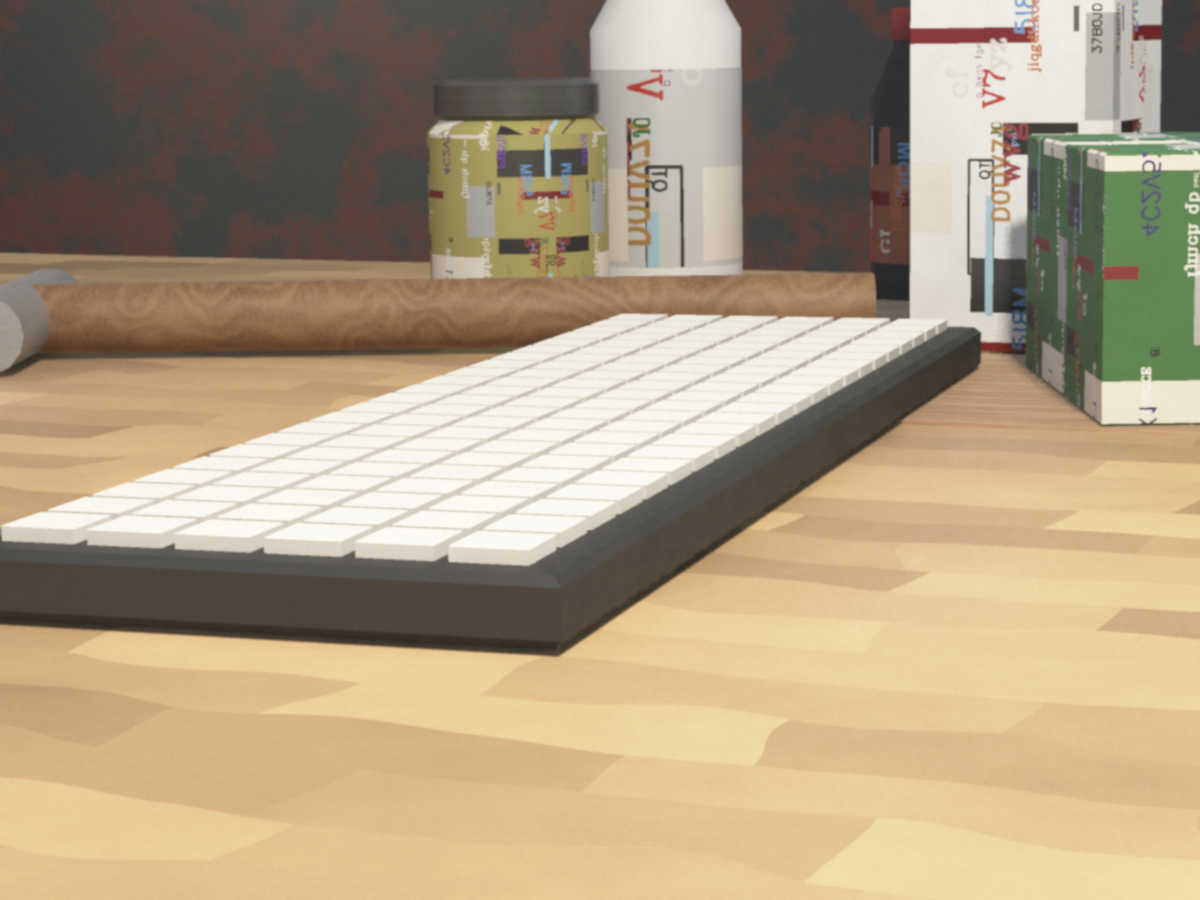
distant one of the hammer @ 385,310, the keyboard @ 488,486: hammer
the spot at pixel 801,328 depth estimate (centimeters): 89.4
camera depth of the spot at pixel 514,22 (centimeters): 341.5
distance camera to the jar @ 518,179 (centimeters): 104.9
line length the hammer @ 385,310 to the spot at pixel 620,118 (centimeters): 20.2
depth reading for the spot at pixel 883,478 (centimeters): 71.1
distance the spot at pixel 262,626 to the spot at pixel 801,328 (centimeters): 39.1
